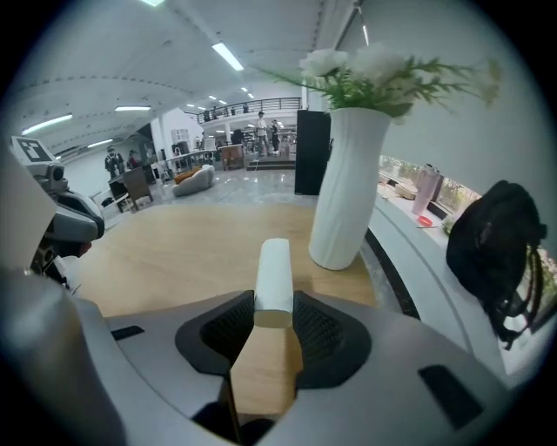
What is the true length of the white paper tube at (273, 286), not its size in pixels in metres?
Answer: 0.090
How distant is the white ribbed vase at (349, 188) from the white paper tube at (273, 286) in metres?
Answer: 0.139
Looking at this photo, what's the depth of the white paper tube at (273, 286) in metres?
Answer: 0.114
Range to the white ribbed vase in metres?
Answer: 0.144
